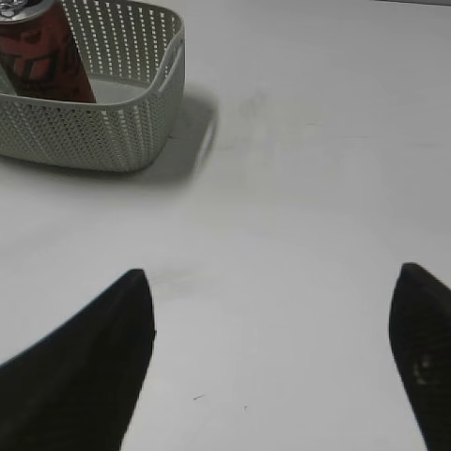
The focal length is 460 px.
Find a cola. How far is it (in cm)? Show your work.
Pixel: (38, 47)
Edges: (1, 65), (74, 40)
Size in the image = √((74 - 1)² + (65 - 40)²) = 77 px
Real size ≈ 5.7 cm
Distance = focal length · real size / size in the image = 460 · 5.7 / 77 = 34.1 cm
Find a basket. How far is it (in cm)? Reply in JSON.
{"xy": [90, 132], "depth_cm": 34.5}
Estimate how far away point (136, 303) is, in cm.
10.4
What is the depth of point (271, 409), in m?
0.29
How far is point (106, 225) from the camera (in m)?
0.38
